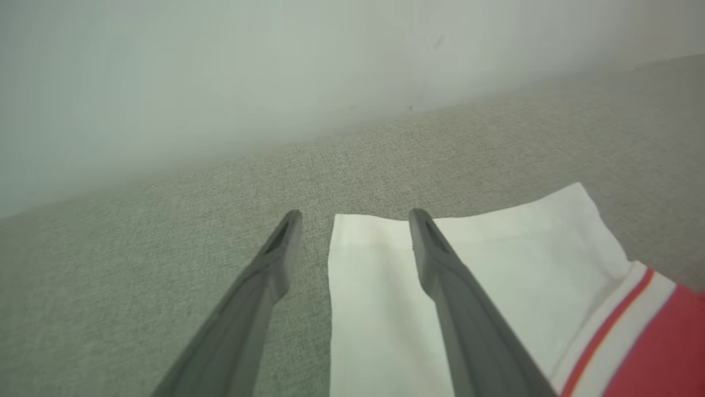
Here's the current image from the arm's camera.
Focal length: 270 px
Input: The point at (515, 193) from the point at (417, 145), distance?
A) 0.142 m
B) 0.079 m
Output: B
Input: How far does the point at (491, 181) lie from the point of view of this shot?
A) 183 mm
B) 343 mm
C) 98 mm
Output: A
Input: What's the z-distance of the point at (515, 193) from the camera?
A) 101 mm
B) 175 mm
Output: B
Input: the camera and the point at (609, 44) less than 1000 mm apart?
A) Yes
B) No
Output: A
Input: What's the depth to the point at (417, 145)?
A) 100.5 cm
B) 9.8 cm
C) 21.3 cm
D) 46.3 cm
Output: C
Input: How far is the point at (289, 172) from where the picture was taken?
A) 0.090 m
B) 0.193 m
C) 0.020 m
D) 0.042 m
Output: B
